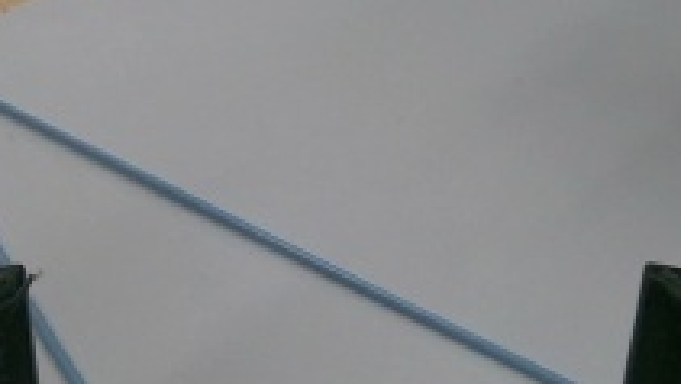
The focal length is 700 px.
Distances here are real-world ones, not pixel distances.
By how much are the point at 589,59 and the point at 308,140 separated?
17.9 cm

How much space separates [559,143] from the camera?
36.4cm

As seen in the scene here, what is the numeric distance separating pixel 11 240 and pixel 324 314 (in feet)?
0.432

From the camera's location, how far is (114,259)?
27.5cm

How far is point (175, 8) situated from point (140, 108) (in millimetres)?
91

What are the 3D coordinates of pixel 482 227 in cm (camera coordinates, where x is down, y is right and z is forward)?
(1.6, 6.1, 31.6)

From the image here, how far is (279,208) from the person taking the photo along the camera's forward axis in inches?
12.10

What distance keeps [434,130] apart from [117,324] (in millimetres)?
184

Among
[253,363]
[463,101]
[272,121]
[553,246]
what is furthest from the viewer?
[463,101]

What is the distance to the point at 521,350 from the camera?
0.895 ft

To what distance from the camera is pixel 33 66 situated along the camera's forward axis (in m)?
0.353

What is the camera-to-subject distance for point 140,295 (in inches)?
10.43

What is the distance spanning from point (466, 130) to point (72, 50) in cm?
20.9

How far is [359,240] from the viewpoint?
0.301 m

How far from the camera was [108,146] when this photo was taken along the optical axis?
320 mm

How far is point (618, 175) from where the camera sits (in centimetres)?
35.2

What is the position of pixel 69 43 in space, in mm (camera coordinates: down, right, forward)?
(-80, -145, 369)

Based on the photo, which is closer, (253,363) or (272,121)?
(253,363)

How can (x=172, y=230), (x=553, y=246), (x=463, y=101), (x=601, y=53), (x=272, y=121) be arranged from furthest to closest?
(x=601, y=53)
(x=463, y=101)
(x=272, y=121)
(x=553, y=246)
(x=172, y=230)

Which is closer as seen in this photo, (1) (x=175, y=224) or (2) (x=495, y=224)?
(1) (x=175, y=224)

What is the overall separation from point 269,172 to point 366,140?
2.11 inches

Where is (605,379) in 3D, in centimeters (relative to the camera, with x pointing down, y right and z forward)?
(7.0, 9.8, 26.9)

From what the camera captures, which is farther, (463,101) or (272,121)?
(463,101)
